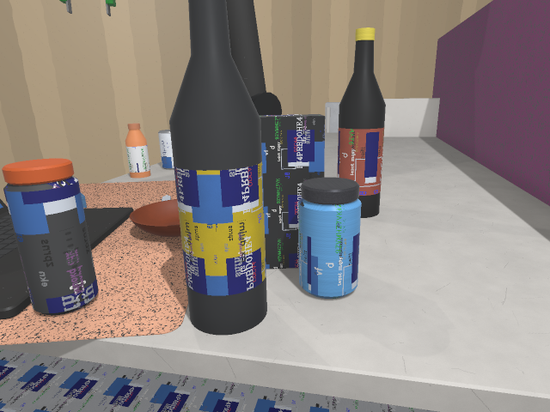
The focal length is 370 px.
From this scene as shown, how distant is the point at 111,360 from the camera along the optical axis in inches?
13.28

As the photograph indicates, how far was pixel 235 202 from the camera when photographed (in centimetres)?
29.9

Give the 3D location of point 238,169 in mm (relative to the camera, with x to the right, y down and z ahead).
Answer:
(-29, -29, 294)

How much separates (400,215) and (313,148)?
0.966 feet

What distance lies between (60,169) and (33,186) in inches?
1.04

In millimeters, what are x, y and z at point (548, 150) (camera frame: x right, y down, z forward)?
(512, -104, 677)

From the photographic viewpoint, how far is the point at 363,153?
0.596m

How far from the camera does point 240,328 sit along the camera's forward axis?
1.092ft

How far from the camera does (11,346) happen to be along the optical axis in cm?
36.1

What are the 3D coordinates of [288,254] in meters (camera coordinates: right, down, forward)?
(0.016, 0.059, 0.448)

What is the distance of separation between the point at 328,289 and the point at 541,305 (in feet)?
0.695

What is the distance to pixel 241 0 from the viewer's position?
0.890 m

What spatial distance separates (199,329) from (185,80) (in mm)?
217

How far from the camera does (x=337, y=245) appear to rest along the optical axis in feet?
1.183

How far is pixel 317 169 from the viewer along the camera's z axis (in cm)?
41.8

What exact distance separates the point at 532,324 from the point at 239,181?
29.6 centimetres

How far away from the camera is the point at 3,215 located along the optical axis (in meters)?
0.653

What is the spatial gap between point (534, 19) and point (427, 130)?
3.180ft
